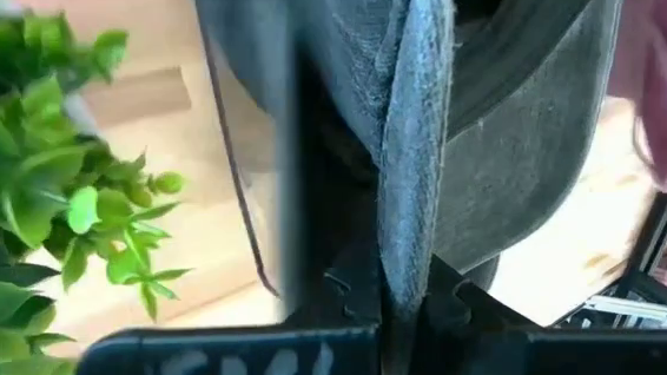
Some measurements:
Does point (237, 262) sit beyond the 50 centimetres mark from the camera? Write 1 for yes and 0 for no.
0
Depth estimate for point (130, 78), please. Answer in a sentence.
That's 19.7 centimetres.
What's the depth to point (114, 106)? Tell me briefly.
Somewhere near 20.0 centimetres.
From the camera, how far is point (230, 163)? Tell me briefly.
Close to 24.3 centimetres.
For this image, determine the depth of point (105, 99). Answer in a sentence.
That's 19.7 centimetres.
